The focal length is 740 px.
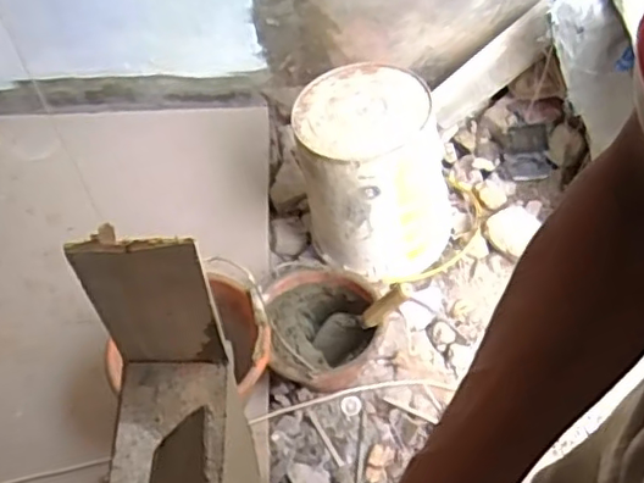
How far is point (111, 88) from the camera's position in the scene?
73.85 inches

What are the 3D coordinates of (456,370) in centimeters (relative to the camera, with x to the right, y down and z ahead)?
(27.8, 26.6, 150.7)

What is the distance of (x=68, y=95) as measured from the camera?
1.889 m

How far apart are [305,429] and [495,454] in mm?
1124

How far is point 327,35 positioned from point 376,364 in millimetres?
775

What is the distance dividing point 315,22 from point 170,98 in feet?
1.452

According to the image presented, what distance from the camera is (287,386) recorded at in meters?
1.483

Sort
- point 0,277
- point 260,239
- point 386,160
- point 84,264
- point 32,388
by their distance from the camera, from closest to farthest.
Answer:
1. point 84,264
2. point 386,160
3. point 32,388
4. point 0,277
5. point 260,239

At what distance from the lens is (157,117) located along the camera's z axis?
1908 millimetres

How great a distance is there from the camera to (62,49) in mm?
1793

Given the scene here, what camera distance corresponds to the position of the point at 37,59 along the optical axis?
179.9 centimetres

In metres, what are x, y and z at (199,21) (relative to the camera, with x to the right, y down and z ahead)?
(-0.281, -0.507, 1.715)

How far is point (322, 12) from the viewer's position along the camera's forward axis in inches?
66.14

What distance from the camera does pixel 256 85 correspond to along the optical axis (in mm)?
1871

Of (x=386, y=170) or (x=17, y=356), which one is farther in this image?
(x=17, y=356)

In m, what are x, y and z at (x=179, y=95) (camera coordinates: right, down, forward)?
(-0.359, -0.369, 1.889)

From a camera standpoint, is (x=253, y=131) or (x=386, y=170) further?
(x=253, y=131)

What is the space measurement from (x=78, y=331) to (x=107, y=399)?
20.3cm

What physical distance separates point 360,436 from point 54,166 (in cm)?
99.0

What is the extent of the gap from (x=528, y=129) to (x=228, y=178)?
0.754 meters

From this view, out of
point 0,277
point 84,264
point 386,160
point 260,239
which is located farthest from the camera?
point 260,239

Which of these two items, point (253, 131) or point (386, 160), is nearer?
point (386, 160)

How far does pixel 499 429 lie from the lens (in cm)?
36.8
